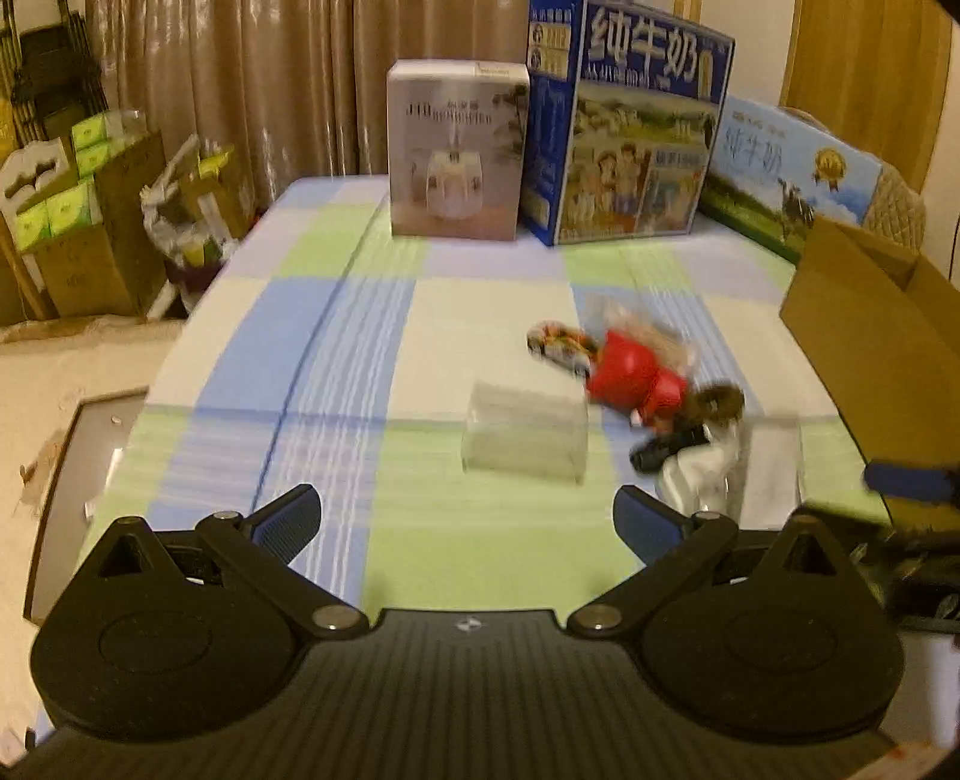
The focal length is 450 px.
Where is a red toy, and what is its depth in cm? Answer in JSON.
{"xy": [628, 380], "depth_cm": 28.5}
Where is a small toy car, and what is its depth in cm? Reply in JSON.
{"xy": [568, 348], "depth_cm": 32.4}
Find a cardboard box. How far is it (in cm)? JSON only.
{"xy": [98, 269], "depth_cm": 73.2}
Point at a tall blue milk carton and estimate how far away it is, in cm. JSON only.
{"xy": [628, 82], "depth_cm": 34.8}
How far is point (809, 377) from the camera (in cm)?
34.1
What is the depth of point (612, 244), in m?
0.486
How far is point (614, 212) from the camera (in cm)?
45.9
